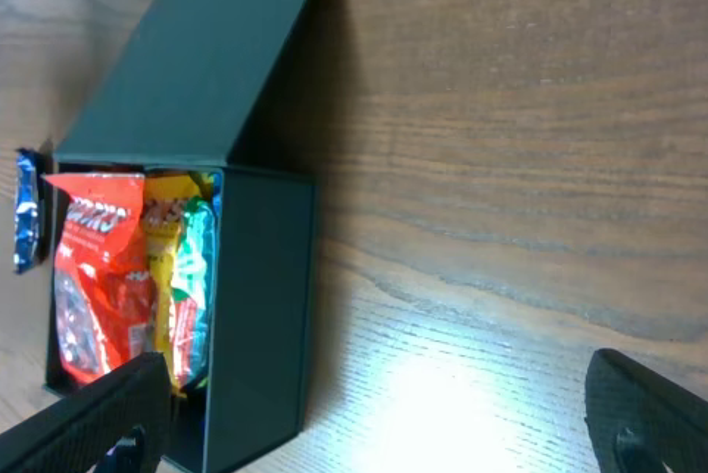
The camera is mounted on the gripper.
Tell me the distance from the camera to the yellow packet at <167, 190>. Answer in centimetres. No need to be exact. Answer: roughly 34 cm
Is the yellow packet at <167, 190> to the gripper's left or to its right? Answer: left
